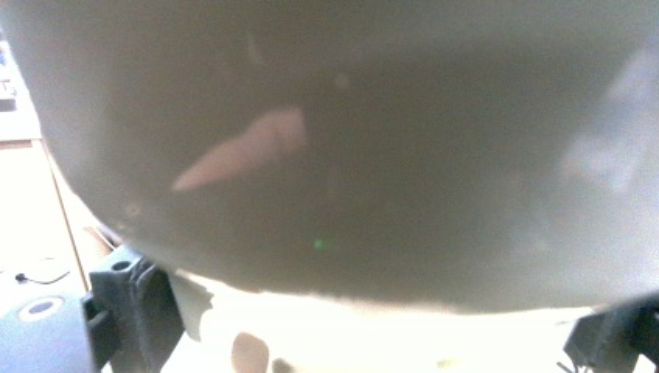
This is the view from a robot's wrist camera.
What's the distance to the spot at (52, 263) from the camera position?
A) 31.5 centimeters B) 93.0 centimeters C) 159.7 centimeters D) 54.1 centimeters
C) 159.7 centimeters
distance from camera to the spot at (33, 264)?
A) 159.2 centimeters B) 86.7 centimeters
A) 159.2 centimeters
Find out if the spot at (103, 288) is farther than 4.2 centimeters from the camera
A) Yes B) No
A) Yes
